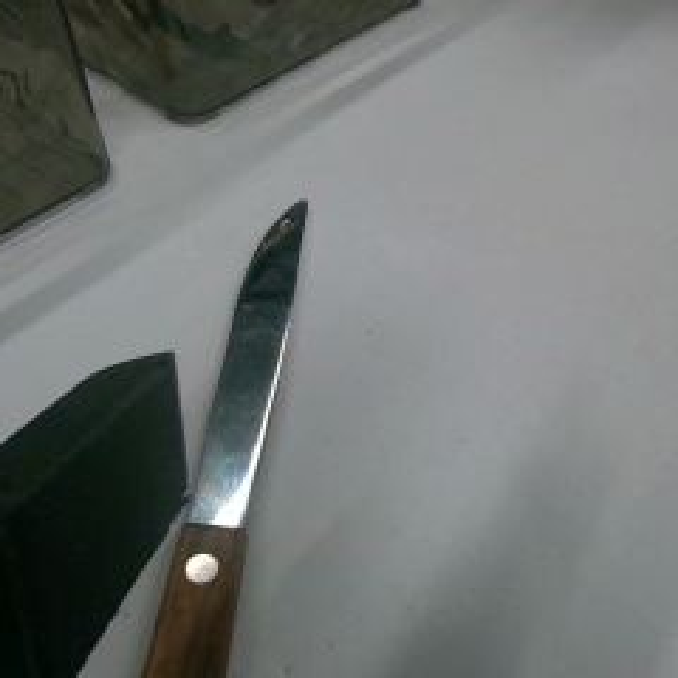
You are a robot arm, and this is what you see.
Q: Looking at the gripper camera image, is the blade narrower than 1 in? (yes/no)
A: Yes.
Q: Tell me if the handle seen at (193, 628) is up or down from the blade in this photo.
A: down
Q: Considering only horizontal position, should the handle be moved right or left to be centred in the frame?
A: right
